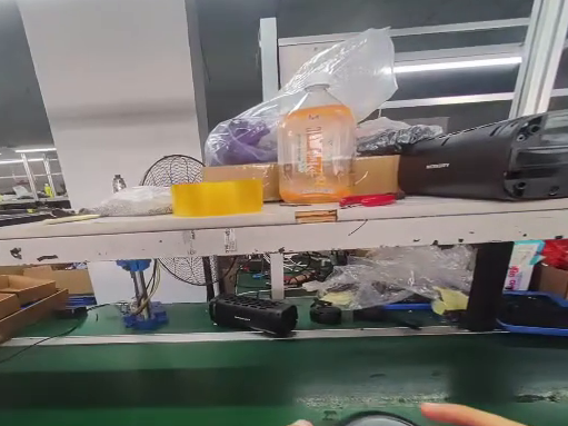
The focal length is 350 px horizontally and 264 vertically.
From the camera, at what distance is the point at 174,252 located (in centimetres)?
37.6

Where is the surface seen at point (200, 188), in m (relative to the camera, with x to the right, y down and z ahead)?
(-0.096, -0.035, 0.405)

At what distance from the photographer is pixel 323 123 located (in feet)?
1.559

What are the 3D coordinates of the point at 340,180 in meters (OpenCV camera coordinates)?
(0.068, -0.050, 0.484)

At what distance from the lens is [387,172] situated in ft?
1.907

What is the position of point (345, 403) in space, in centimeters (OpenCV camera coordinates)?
(11.5, 44.8, 57.5)

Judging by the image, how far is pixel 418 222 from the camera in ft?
1.316

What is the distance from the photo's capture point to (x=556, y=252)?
1255 mm

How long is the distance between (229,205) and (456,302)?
2.841ft

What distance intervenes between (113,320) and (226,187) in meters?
0.879

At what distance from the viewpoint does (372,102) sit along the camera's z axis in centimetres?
69.1

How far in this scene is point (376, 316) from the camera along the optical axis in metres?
0.999

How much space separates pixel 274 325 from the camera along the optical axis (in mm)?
817

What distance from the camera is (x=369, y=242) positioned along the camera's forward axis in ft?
1.311
